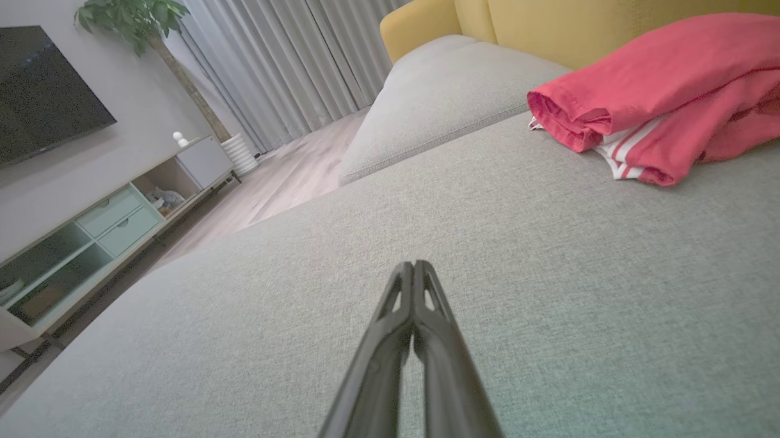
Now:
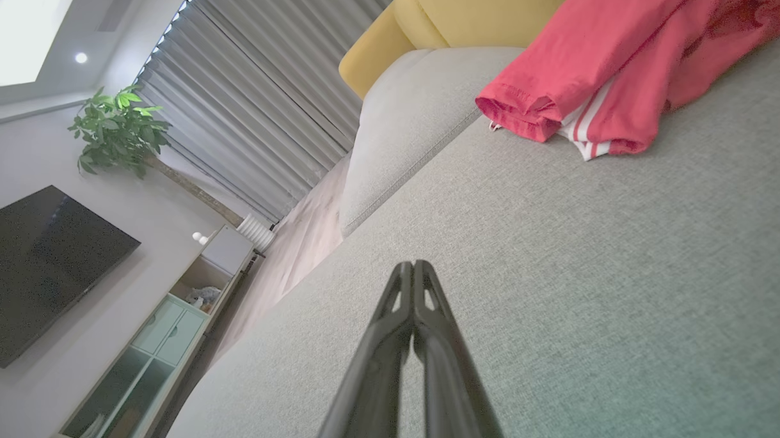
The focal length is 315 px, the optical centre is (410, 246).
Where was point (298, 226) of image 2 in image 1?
[285, 164]
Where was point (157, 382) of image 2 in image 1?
[90, 267]
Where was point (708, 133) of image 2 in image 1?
[728, 189]
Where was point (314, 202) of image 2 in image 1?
[309, 146]
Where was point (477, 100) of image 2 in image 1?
[530, 95]
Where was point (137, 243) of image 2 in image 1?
[112, 121]
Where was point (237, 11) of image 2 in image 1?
out of view
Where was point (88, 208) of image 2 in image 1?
[72, 65]
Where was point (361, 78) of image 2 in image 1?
[399, 42]
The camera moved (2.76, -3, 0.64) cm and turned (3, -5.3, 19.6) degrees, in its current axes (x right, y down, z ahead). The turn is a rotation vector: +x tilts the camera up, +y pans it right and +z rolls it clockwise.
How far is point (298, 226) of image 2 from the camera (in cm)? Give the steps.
Match in image 1: (285, 164)
Lens distortion: small
With the camera's turn undone = (285, 164) rotated by (-3, 5.3, -19.6) degrees = (302, 223)
Disparity in x = 302 - 298 = 4 px, too small to triangulate
Depth ≈ 294.8 cm
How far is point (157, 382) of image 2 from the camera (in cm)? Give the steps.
Match in image 1: (90, 267)
Lens distortion: too large to triangulate
Depth ≈ 184.3 cm
